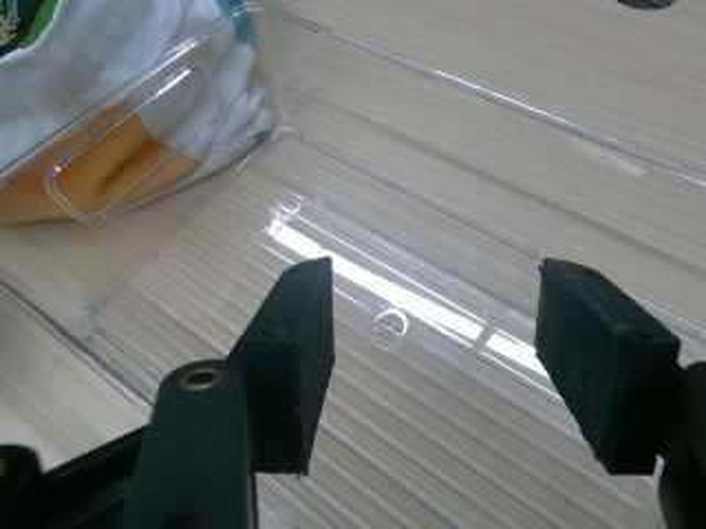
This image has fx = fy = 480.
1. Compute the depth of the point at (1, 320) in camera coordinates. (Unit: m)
0.243
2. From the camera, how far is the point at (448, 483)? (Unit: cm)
17.9
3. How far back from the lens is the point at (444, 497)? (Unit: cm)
17.7
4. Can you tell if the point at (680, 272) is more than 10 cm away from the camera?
yep
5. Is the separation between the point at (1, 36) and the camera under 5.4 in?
nope
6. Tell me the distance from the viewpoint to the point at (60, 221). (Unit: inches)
10.7
